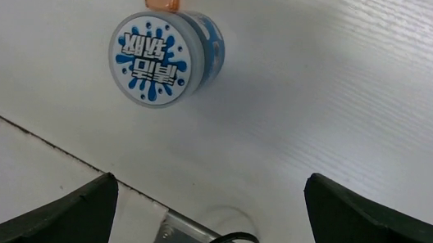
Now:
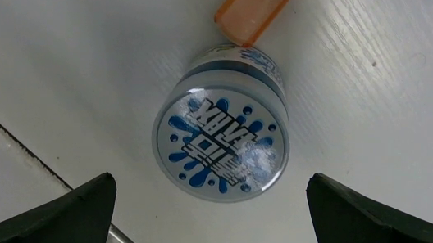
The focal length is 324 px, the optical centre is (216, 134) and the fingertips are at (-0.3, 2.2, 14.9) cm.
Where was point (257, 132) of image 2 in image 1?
[161, 36]
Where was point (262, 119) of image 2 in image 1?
[160, 26]
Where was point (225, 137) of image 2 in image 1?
[149, 52]
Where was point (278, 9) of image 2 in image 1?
out of view
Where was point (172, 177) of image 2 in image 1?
[138, 101]
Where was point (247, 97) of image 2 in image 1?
[144, 17]
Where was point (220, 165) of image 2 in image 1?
[157, 74]
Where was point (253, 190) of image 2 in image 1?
[186, 80]
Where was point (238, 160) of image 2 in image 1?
[164, 64]
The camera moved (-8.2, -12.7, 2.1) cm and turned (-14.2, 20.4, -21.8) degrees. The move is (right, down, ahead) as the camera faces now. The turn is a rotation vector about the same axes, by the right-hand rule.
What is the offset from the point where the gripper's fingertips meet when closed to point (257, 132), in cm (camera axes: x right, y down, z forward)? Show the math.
In image 1: (161, 36)
Lens distortion: small
Corrected for the turn = (161, 36) rotated by (14.2, -20.4, 21.8) degrees = (87, -122)
Disparity in y = -122 − 132 = -254 px
Pixels from centre = -122 − 134 = -256 px
Depth = (focal length × move down − pixels from centre × move ahead) / disparity = (324 × (-12.7) − (-256) × 2.1) / (-254) = (-4114.8 − (-537.6)) / (-254) = -3577.2 / (-254) = 14.1 cm
Right of the camera = (x − centre x) × depth / focal length = (257 − 216) × 14.1 / 324 = 1.8 cm
Down from the camera = (y − centre y) × depth / focal length = (132 − 134) × 14.1 / 324 = -0.1 cm
From the fingertips = (right, down, depth) − fingertips = (1.8, -0.1, 14.1) − (-0.3, 2.2, 14.9) = (2.1, -2.3, -0.8) cm
Would the fingertips close on that exact spot? no
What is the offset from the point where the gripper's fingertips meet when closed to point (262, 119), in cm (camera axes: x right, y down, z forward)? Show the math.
In image 1: (160, 26)
Lens distortion: small
Corrected for the turn = (160, 26) rotated by (14.2, -20.4, 21.8) degrees = (90, -136)
Disparity in y = -136 − 119 = -255 px
Pixels from centre = -136 − 134 = -270 px
Depth = (focal length × move down − pixels from centre × move ahead) / disparity = (324 × (-12.7) − (-270) × 2.1) / (-255) = (-4114.8 − (-567)) / (-255) = -3547.8 / (-255) = 13.9 cm
Right of the camera = (x − centre x) × depth / focal length = (262 − 216) × 13.9 / 324 = 2.0 cm
Down from the camera = (y − centre y) × depth / focal length = (119 − 134) × 13.9 / 324 = -0.6 cm
From the fingertips = (right, down, depth) − fingertips = (2.0, -0.6, 13.9) − (-0.3, 2.2, 14.9) = (2.3, -2.8, -1.0) cm
Would the fingertips close on that exact spot? no
